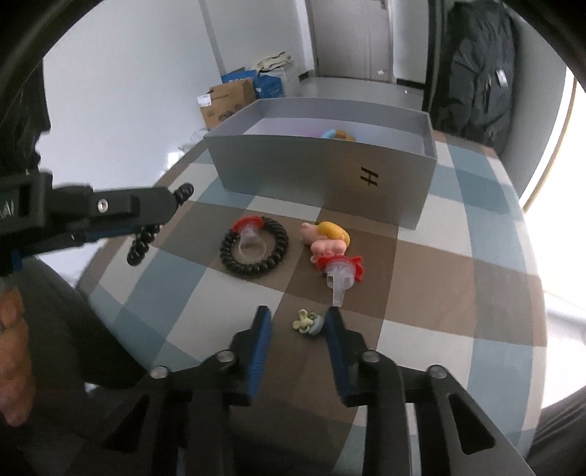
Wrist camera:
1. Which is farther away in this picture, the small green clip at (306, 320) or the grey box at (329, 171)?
grey box
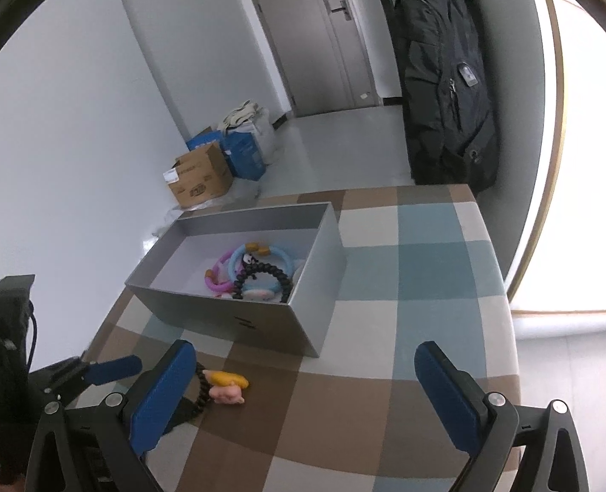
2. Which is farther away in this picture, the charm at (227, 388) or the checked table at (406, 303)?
checked table
